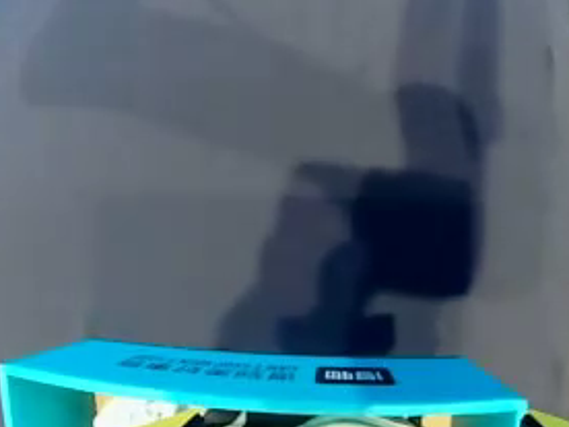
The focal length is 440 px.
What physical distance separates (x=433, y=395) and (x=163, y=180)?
304 millimetres

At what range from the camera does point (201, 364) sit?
0.327m

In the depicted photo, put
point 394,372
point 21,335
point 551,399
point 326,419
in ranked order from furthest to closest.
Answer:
point 21,335
point 551,399
point 394,372
point 326,419

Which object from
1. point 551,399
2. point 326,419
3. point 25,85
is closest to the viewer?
point 326,419

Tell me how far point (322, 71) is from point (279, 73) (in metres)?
0.042

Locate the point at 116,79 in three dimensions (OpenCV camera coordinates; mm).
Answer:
(-186, -145, 434)

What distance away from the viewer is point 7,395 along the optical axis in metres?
0.260

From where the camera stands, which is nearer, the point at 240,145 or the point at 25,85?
the point at 240,145

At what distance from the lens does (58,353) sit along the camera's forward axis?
1.061 ft

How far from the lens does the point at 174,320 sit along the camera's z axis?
1.283 feet

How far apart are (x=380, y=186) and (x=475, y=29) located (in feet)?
0.669

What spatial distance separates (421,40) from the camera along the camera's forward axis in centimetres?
40.3

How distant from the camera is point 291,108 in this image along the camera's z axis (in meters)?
0.406

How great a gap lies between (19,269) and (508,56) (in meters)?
0.570

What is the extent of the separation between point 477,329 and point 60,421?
0.393m

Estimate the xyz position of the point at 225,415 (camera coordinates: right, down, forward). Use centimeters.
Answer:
(-5.0, 15.4, 31.1)

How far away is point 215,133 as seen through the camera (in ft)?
1.349

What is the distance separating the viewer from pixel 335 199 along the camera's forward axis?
15.34 inches

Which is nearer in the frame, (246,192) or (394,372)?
(394,372)

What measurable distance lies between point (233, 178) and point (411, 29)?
0.760 feet

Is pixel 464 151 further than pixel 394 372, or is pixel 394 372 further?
pixel 464 151

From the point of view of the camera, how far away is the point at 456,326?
362 millimetres

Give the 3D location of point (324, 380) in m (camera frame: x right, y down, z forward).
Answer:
(0.026, 0.117, 0.289)
